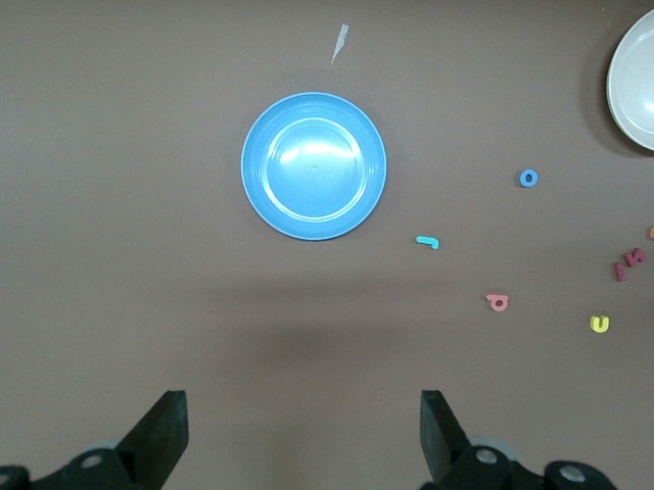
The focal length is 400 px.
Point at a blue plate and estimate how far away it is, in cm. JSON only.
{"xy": [314, 155], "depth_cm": 55.3}
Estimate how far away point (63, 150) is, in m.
0.55
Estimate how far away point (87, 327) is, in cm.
58.2
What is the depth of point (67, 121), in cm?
54.4
